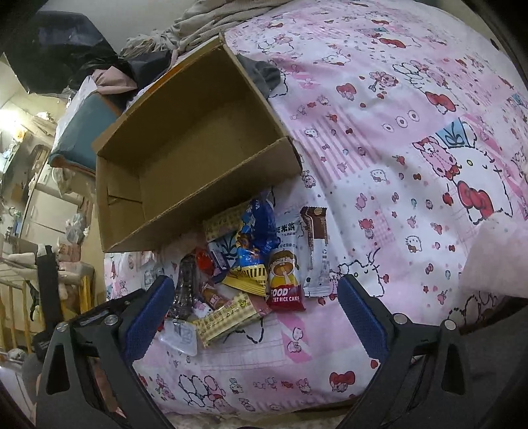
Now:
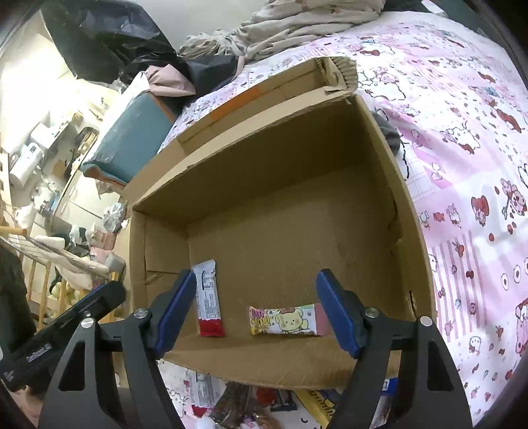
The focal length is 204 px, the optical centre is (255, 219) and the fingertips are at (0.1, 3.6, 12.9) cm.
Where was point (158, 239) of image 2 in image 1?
[116, 174]
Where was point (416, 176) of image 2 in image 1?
[292, 89]
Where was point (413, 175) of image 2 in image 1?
[290, 89]
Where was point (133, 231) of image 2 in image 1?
[97, 168]
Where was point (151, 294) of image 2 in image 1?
[113, 214]
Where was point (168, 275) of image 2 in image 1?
[125, 201]
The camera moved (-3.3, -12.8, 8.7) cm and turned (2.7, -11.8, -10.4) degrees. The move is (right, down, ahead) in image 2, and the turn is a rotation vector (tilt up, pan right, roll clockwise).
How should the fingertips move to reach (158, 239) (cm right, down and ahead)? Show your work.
Match in image 1: (116, 174)
Lens distortion: too large to triangulate
Estimated depth ≈ 25.9 cm
Right of the camera ≈ -13.4 cm
Down from the camera ≈ 2.7 cm
From the fingertips = (right, down, depth) − fingertips = (-13.4, 2.7, 25.9) − (0.1, 3.6, 12.9) = (-13.5, -0.9, 13.0) cm
Between the fingers? no
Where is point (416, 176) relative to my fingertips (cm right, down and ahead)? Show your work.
Match in image 1: (292, 89)
Lens distortion: too large to triangulate
Estimated depth ≈ 17.5 cm
Right of the camera ≈ 18.4 cm
Down from the camera ≈ -4.9 cm
From the fingertips = (right, down, depth) − fingertips = (18.4, -4.9, 17.5) − (0.1, 3.6, 12.9) = (18.3, -8.5, 4.6) cm
Between the fingers? no
